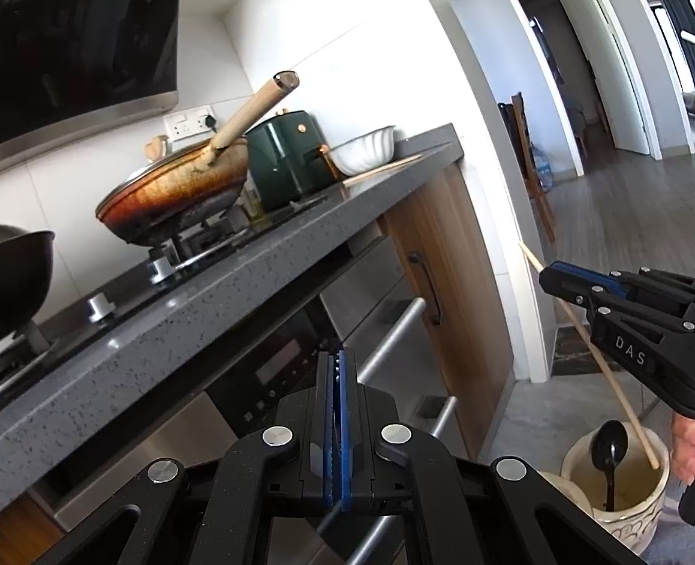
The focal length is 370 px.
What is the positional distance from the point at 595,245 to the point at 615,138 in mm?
2572

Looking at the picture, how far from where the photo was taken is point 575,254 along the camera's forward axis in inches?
65.95

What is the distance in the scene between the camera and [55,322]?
1.926 feet

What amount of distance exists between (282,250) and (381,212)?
0.679 feet

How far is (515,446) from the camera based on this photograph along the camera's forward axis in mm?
887

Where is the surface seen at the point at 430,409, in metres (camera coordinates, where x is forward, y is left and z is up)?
(0.630, -0.150, -0.229)

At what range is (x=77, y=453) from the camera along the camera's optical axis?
24.7 cm

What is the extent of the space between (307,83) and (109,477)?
110.0cm

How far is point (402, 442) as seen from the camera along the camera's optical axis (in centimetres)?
7.6

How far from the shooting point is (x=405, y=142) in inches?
36.98

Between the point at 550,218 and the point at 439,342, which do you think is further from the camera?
the point at 550,218

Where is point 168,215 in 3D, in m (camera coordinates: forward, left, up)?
(0.531, 0.283, 0.105)

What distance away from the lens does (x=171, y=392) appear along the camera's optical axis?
1.090ft

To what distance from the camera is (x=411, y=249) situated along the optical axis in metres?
0.65

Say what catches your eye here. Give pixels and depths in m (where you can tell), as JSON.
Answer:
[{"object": "cream ceramic jar", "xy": [631, 510]}, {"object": "grey counter", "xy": [193, 319], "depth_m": 0.300}, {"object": "black spoon", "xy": [607, 445], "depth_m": 0.192}, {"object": "browned pan", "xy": [175, 193], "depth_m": 0.514}, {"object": "white bowl", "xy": [364, 151], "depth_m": 0.852}, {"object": "green appliance", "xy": [287, 158], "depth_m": 0.963}]

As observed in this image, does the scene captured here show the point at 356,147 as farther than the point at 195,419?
Yes

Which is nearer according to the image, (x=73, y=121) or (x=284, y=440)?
(x=284, y=440)

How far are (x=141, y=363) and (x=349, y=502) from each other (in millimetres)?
251
